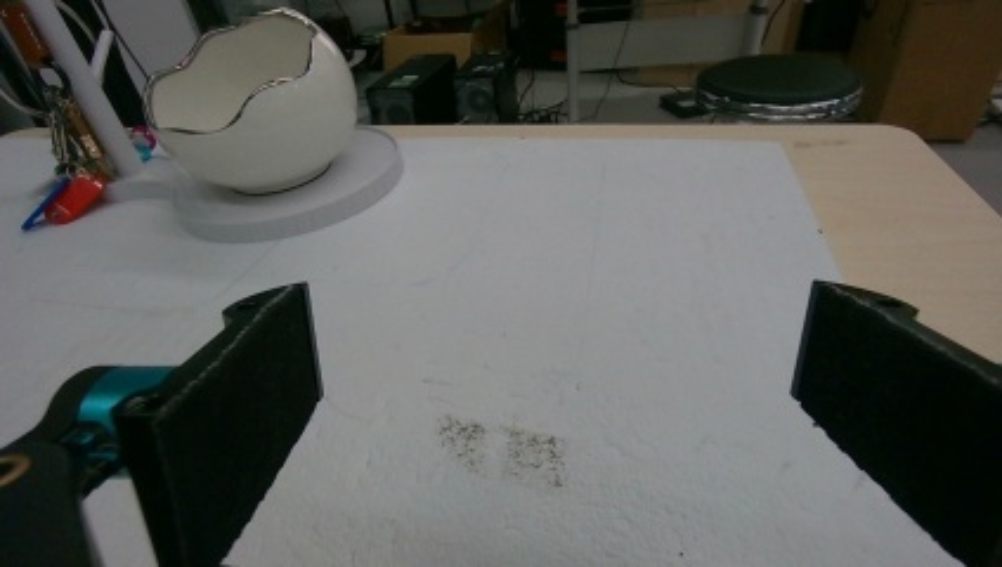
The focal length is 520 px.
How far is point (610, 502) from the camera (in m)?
0.172
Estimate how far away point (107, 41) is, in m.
0.397
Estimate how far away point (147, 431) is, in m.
0.054
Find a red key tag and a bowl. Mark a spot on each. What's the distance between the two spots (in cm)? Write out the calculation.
Red key tag: at (86, 190), depth ≈ 38.5 cm
Bowl: at (251, 116), depth ≈ 30.0 cm
Gap across the image ≈ 17.0 cm
Depth gap = 38.5 − 30.0 = 8.5 cm
Total distance = √(gap across the image² + depth gap²) = √(17.0² + 8.5²) = 19.0 cm
